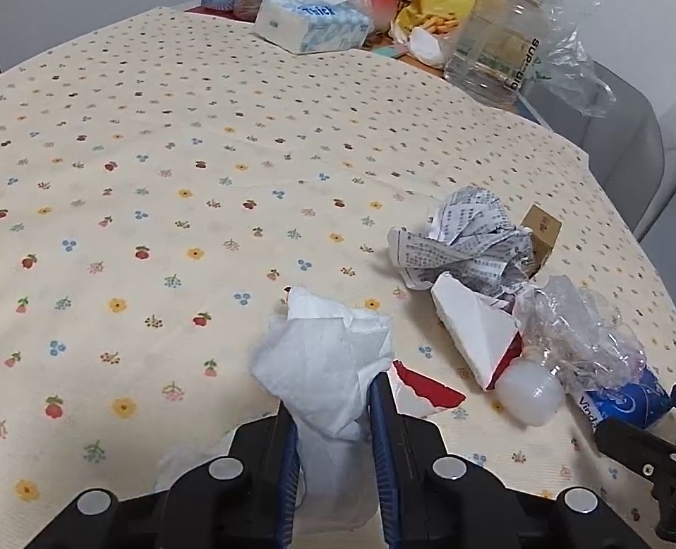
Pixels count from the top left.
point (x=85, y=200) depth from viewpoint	20 centimetres
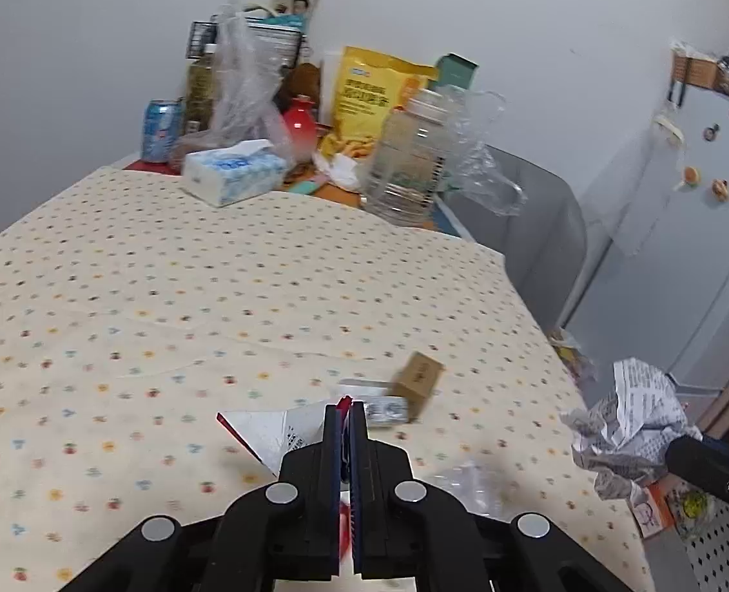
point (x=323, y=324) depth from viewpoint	36 centimetres
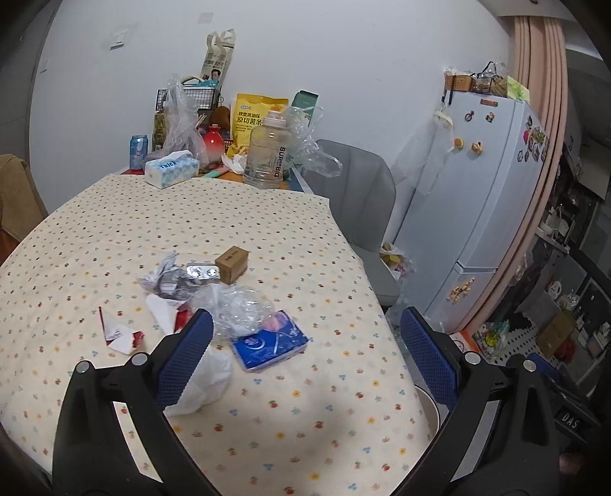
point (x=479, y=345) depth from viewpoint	123 centimetres
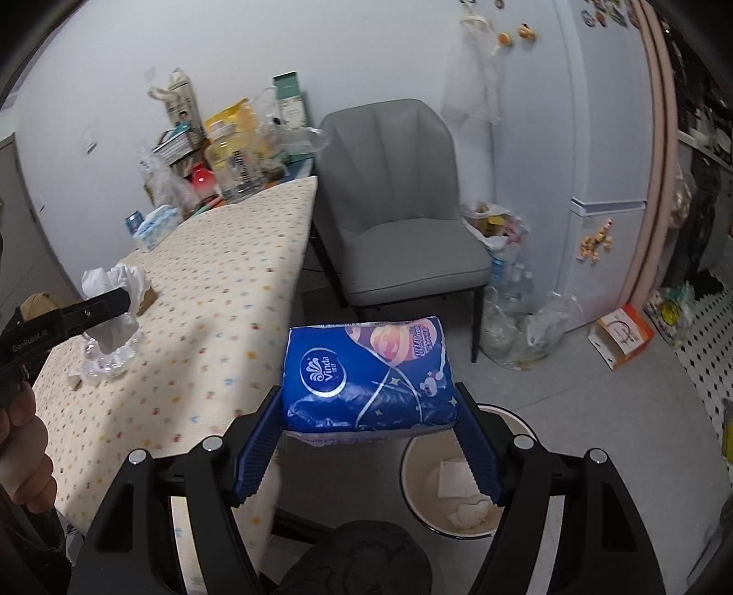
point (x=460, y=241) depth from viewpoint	82 centimetres
